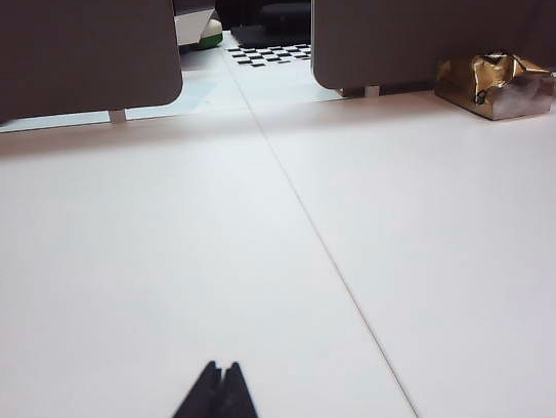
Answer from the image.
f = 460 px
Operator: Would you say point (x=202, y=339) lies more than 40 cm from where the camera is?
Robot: no
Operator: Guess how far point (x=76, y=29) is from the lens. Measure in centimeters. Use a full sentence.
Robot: In this image, the depth of point (x=76, y=29) is roughly 60.3 cm.
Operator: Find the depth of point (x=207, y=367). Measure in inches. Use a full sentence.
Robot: Point (x=207, y=367) lies at roughly 10.9 in from the camera.
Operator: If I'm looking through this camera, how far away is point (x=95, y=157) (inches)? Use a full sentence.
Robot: The estimated depth of point (x=95, y=157) from the camera is 22.9 in.
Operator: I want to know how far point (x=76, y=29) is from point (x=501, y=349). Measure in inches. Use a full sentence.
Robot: Taking depth into account, point (x=76, y=29) and point (x=501, y=349) are 23.6 in apart.
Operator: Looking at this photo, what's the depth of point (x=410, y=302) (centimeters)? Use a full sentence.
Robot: Measured from the camera, point (x=410, y=302) is 33.7 cm away.
